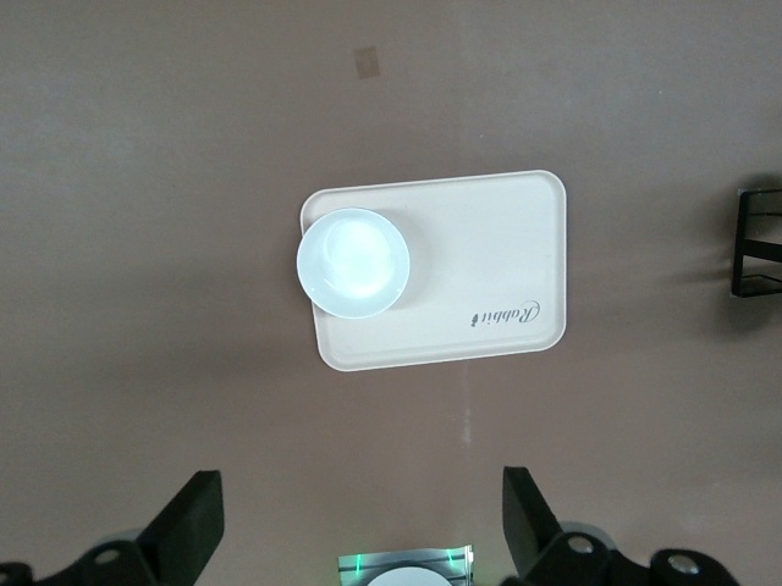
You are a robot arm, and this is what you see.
The white bowl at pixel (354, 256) — how far ahead of the fingertips along the approach axis? Roughly is fine. Roughly 38 cm.
Would the gripper have to move left or right to meet the white bowl? Left.
Given the wrist camera frame, should the end effector be moved up or down to point directly at the white bowl? Up.
